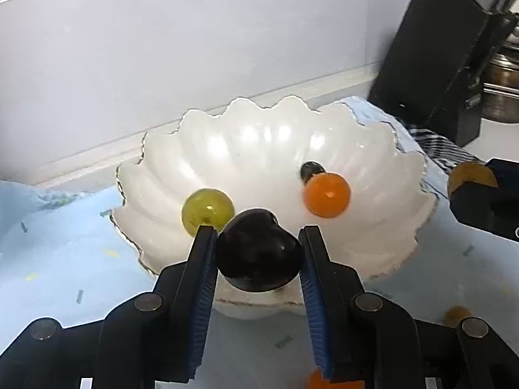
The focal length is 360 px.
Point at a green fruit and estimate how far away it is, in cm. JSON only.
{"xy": [208, 205], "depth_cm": 30.1}
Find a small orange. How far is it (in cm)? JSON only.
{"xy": [327, 194], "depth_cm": 32.6}
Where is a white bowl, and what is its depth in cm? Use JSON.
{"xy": [250, 152], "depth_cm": 41.4}
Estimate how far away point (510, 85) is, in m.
0.463
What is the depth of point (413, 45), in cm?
42.6
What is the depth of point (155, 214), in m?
0.321
